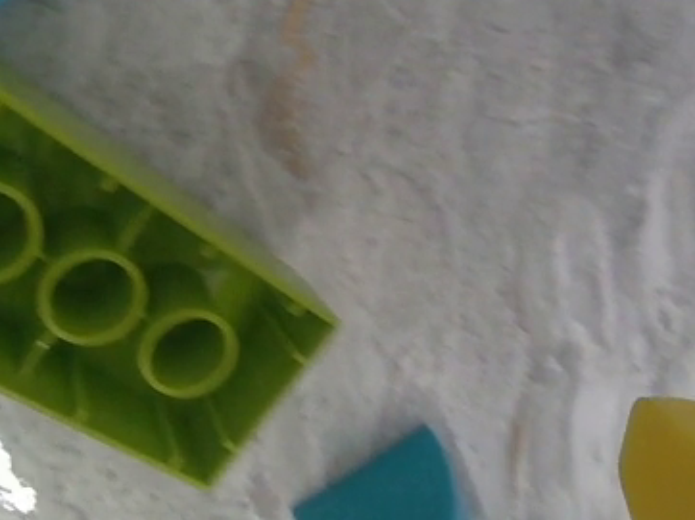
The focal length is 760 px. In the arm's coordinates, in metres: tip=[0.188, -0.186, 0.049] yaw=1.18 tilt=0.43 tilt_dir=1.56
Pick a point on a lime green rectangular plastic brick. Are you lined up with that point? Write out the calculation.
Lime green rectangular plastic brick: at (52, 300)
Going straight down, the gripper lands at: (249, 373)
Gap right in the image ≈ -0.024 m
Gap up in the image ≈ 0.015 m
Image right, in the arm's axes = (cos(yaw), sin(yaw)) = (cos(1.18), sin(1.18)) = (0.381, 0.925)
Image up, in the arm's axes = (-sin(yaw), cos(yaw)) = (-0.925, 0.381)
Move = gap right · image right + gap up · image up = -0.024 · (0.381, 0.925) + 0.015 · (-0.925, 0.381) = (-0.023, -0.016) m
Target = tip + move = (0.188, -0.186) + (-0.023, -0.016) = (0.165, -0.202) m
Length of the move = √((-0.023)² + (-0.016)²) = 0.028 m
Lined up (within 0.02 m)? 0.028 ≥ 0.02, so no
